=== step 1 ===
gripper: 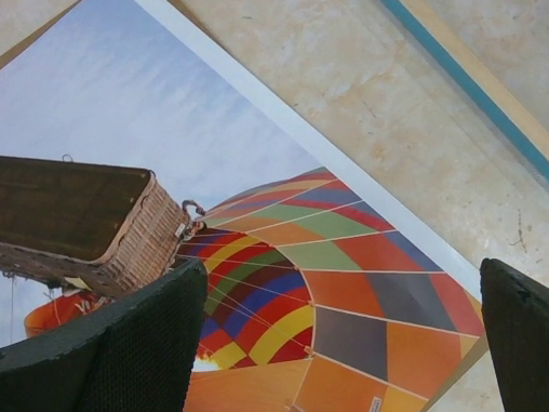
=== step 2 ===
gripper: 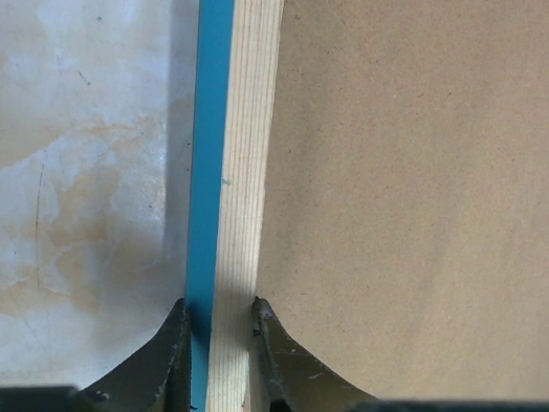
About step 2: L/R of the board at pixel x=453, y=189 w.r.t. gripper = right
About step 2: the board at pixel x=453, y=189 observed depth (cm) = 18.3
